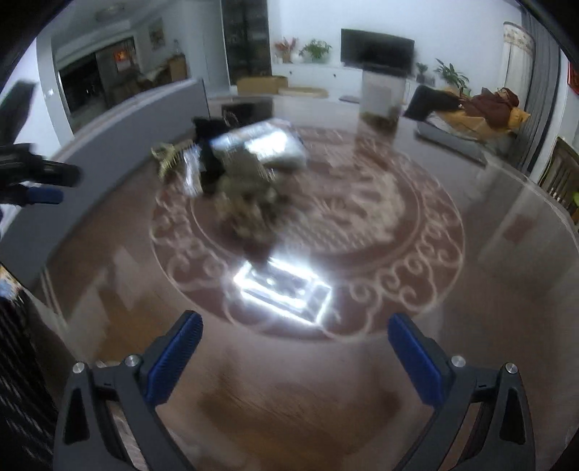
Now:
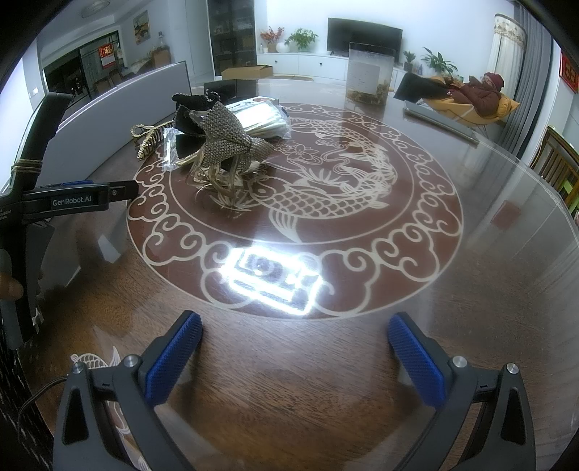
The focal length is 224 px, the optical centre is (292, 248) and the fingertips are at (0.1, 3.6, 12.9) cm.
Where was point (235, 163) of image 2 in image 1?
[256, 197]
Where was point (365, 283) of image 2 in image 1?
[368, 312]
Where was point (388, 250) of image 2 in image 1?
[390, 281]
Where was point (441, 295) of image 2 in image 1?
[436, 321]
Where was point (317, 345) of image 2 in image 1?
[323, 364]
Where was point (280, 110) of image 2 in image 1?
[297, 139]
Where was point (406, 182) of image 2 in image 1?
[412, 212]
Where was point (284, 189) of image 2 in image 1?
[299, 221]
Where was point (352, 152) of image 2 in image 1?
[362, 181]
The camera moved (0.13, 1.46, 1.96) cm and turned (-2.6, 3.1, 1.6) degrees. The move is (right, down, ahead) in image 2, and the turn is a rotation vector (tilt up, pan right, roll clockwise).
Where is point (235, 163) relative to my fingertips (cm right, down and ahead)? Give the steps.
Match in image 1: (256, 197)
Lens distortion: too large to triangulate
Depth ≈ 16.3 cm
Right of the camera ≈ -4.5 cm
Down from the camera ≈ -6.7 cm
Offset = (right, down, depth) - fingertips = (-4.5, -6.7, 16.3) - (0.1, 3.6, 12.9) = (-4.6, -10.3, 3.4) cm
Between the fingers? no
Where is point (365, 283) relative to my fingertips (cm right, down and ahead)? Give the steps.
Match in image 1: (368, 312)
Lens distortion: too large to triangulate
Depth ≈ 13.0 cm
Right of the camera ≈ 4.4 cm
Down from the camera ≈ 2.1 cm
Offset = (right, down, depth) - fingertips = (4.4, 2.1, 13.0) - (0.1, 3.6, 12.9) = (4.3, -1.5, 0.1) cm
Between the fingers? maybe
